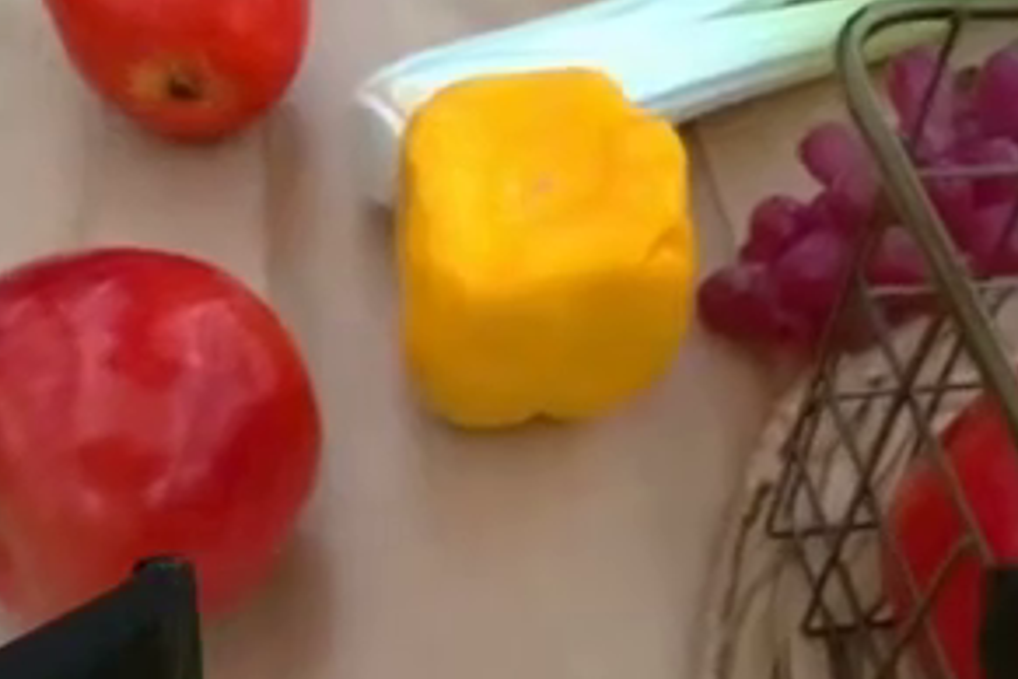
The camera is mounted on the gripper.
**In terms of width, is the yellow pepper @ (547, 239) smaller than 3 cm?**
no

**Seen in the photo, is the red apple @ (110, 400) positioned left or right of the yellow pepper @ (547, 239)?**
left

**Judging by the image, which way, down or up, should the red apple @ (110, 400) go to reach the yellow pepper @ (547, 239)?**
up

